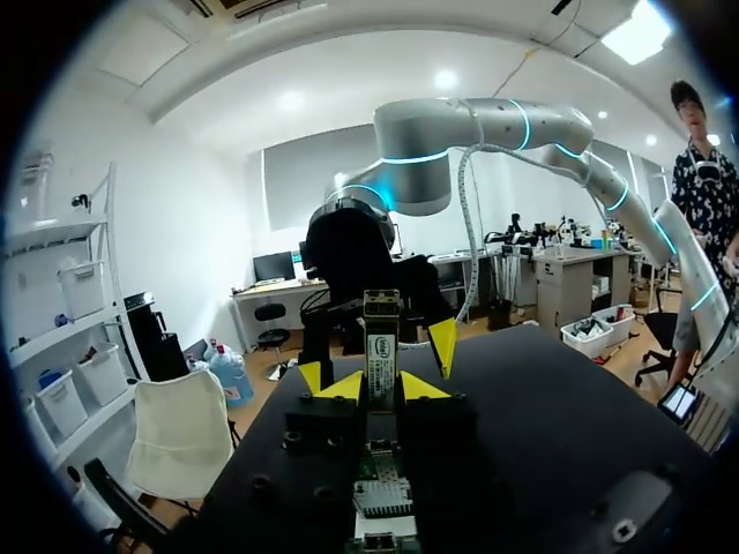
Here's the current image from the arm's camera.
Could you estimate how far the optical module @ (380,328) is from the camera? Answer: 0.4 feet
Give me the depth of the surface at (276,224). Answer: 9.7 feet
depth check: the surface at (283,287) beyond the surface at (314,180)? Answer: nope
Under 11 feet from the camera, the surface at (207,350)? Answer: yep
What depth does the camera see the surface at (409,238) at? Answer: 9.4 feet
the depth at the surface at (462,82)? Answer: 5.8 feet
